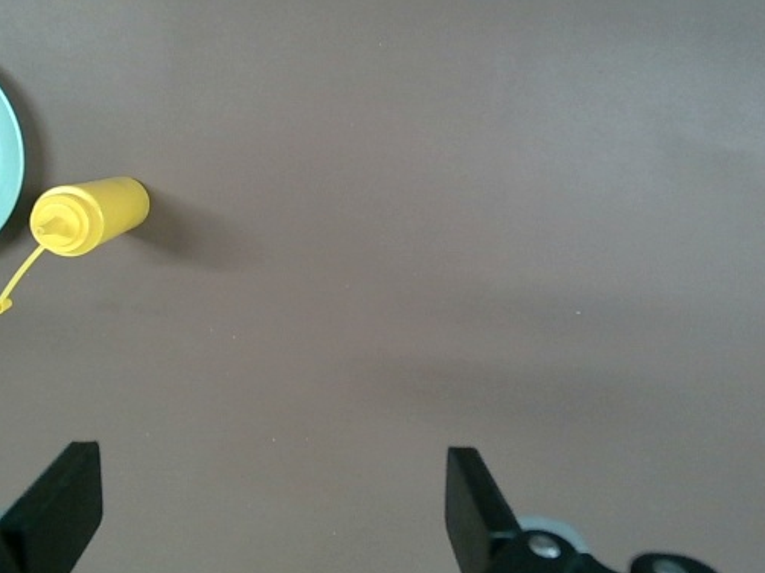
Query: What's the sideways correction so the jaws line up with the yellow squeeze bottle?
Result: Left by 0.140 metres.
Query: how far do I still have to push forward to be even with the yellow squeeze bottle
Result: Around 0.242 metres.
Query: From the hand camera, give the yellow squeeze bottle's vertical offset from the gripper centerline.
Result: Up by 0.052 metres.
